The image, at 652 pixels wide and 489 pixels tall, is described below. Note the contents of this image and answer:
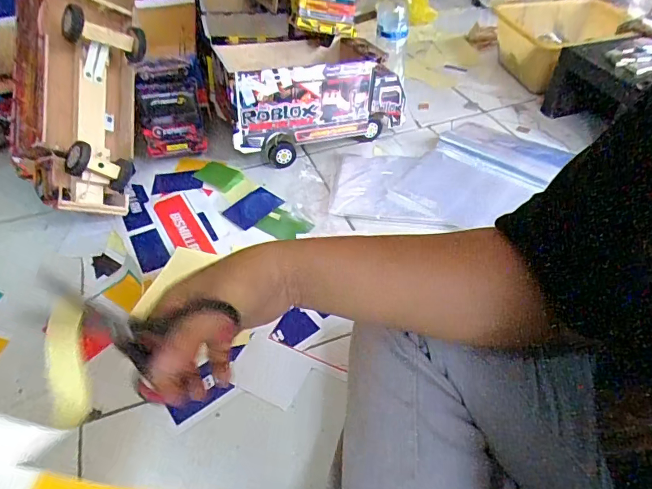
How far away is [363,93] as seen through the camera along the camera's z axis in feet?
2.507

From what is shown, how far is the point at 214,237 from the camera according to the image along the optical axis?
67.9 centimetres

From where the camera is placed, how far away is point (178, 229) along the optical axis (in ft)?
2.267

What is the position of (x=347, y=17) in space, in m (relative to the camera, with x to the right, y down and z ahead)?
(0.034, -0.364, 0.706)

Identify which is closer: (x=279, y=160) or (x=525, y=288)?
(x=525, y=288)

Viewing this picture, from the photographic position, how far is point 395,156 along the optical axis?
2.664ft

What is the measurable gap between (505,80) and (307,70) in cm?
60.9

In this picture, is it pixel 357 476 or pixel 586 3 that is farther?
pixel 586 3

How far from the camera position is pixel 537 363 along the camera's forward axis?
13.13 inches

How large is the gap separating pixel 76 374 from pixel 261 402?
0.980ft

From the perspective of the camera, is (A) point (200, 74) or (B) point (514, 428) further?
(A) point (200, 74)

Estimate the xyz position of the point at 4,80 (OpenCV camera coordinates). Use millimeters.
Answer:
(-510, -260, 699)

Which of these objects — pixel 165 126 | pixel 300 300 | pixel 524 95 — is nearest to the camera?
pixel 300 300

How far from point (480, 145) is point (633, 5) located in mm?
832

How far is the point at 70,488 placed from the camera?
18.0 cm

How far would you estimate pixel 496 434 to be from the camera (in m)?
0.340

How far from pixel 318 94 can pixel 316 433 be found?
0.514 metres

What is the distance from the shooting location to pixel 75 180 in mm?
653

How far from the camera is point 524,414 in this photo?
0.337 metres

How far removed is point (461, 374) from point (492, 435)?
2.01 inches

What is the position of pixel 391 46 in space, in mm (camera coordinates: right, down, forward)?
(130, -394, 877)

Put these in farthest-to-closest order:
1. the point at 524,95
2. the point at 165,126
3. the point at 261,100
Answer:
1. the point at 524,95
2. the point at 165,126
3. the point at 261,100

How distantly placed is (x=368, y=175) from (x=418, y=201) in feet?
0.335
